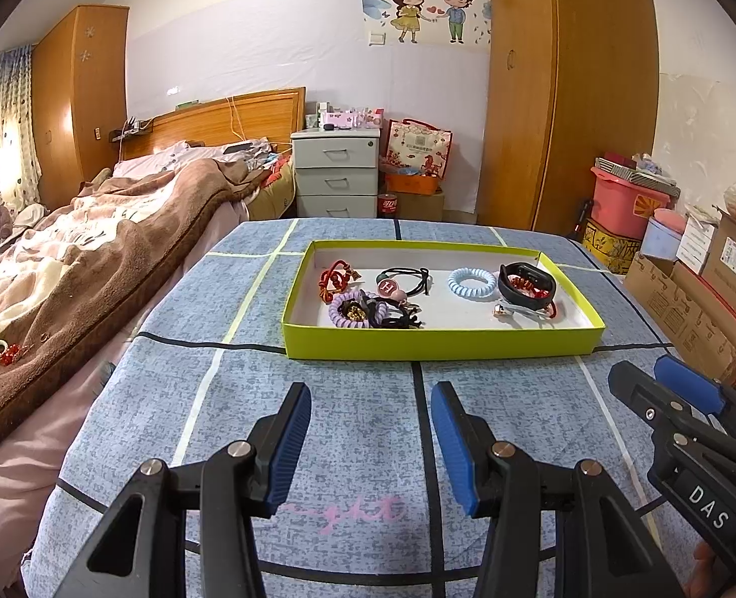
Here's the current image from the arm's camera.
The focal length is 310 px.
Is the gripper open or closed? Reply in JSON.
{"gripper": "open"}

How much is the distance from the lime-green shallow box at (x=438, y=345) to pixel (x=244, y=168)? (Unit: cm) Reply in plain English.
Somewhere around 131.0cm.

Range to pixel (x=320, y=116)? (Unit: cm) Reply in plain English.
The camera is 149.3cm from pixel (x=320, y=116).

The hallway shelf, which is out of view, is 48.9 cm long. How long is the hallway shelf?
48.9 cm

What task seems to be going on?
Sorting or picking up small accessories

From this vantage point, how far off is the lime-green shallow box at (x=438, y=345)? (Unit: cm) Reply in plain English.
Approximately 22.0cm.

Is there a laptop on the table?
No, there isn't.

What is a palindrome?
A palindrome is a word or phrase that reads the same forwards and backwards.

